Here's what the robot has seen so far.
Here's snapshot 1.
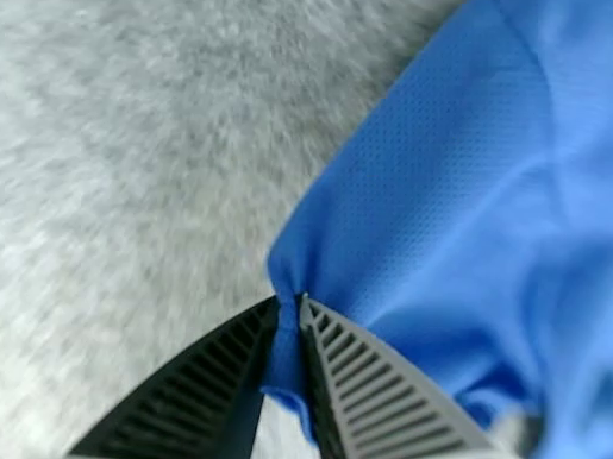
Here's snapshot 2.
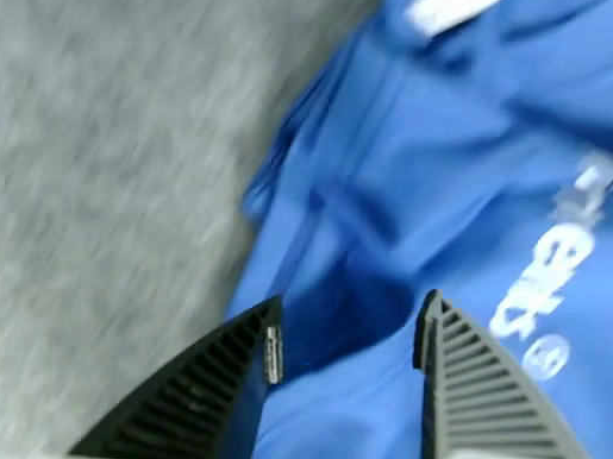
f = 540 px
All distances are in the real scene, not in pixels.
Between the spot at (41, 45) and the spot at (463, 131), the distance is 14.2 cm.
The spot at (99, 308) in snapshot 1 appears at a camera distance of 16.4 cm.
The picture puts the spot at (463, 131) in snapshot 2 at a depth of 16.6 cm.
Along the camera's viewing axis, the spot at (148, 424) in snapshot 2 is 8.7 cm out.
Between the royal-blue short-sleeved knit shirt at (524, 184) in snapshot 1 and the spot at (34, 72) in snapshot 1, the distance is 12.6 cm.
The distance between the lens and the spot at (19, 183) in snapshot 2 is 19.2 cm.
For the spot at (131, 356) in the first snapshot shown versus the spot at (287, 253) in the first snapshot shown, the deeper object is the spot at (131, 356) in the first snapshot shown.
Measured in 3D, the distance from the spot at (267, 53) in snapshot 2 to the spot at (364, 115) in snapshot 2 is 4.3 cm.
